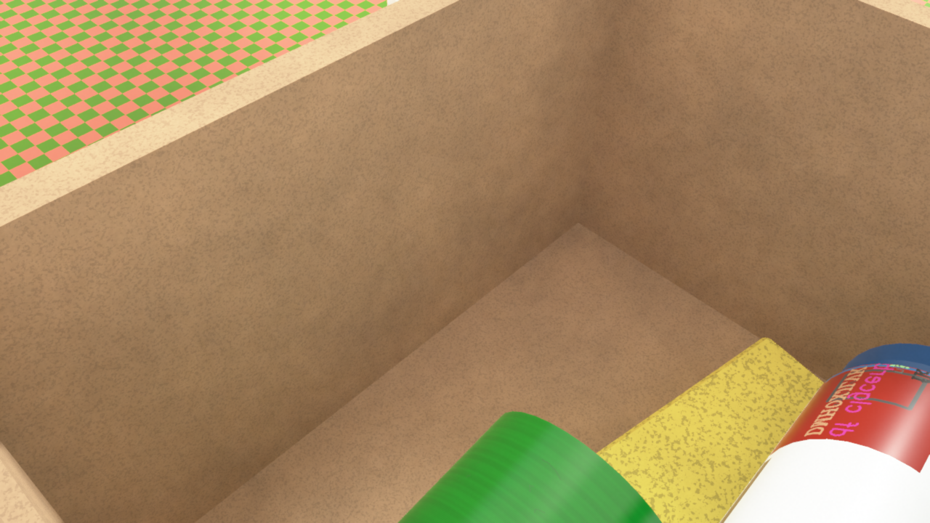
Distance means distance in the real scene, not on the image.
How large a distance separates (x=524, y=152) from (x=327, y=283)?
10.9 cm

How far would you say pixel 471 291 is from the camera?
0.376m

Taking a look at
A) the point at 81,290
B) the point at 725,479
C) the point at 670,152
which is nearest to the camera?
the point at 81,290

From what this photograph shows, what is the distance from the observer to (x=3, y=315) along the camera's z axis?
0.635 ft

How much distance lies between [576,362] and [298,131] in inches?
7.28

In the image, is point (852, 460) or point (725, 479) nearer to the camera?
point (852, 460)

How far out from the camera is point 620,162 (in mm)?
381

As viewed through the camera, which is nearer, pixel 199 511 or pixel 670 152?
pixel 199 511

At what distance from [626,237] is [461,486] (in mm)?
219

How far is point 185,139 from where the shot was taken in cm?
20.6

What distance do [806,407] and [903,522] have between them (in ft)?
0.202

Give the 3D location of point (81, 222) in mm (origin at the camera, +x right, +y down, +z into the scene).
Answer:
(-95, -10, 196)

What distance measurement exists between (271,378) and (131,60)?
33.1 centimetres

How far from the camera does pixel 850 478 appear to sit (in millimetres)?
209

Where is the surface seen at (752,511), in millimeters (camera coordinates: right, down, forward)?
(77, 67, 211)

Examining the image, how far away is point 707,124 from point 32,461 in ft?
0.905

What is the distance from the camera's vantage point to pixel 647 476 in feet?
0.929

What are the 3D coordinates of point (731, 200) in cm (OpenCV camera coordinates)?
(11.7, -2.7, 34.5)

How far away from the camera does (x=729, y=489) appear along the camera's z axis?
0.280m

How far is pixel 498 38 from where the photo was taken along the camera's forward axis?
0.929 feet

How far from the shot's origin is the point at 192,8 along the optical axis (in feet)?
1.889

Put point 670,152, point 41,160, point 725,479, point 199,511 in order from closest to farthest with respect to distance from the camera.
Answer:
point 725,479 → point 199,511 → point 670,152 → point 41,160
